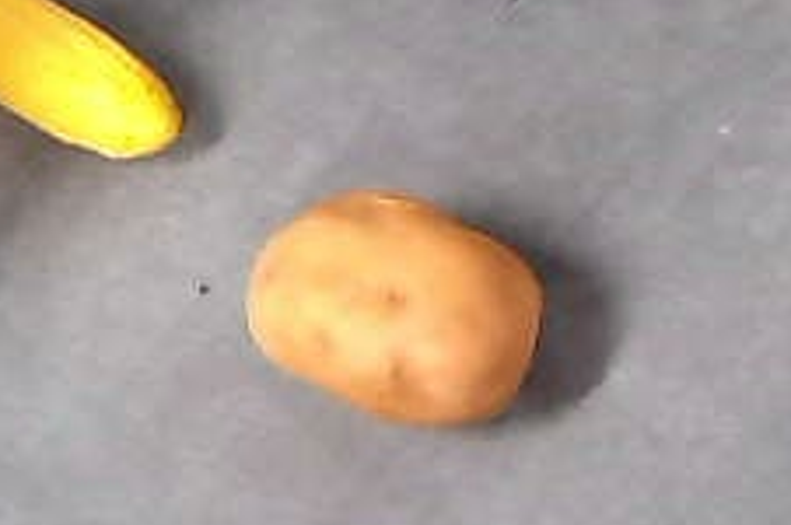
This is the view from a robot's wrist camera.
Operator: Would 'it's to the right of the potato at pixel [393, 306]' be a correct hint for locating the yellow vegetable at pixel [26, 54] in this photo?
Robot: no
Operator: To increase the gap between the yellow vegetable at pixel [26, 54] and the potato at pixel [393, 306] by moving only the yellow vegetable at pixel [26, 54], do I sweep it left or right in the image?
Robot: left
